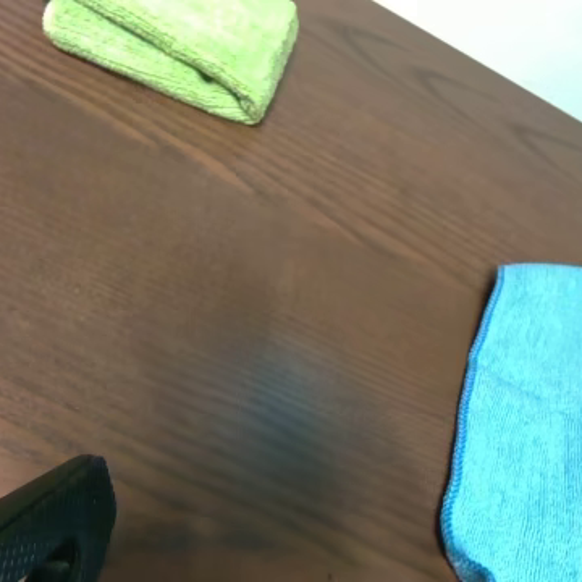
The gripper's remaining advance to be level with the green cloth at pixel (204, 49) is 27.4 cm.
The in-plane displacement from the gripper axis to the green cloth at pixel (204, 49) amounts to 8.3 cm to the left and 6.5 cm up.
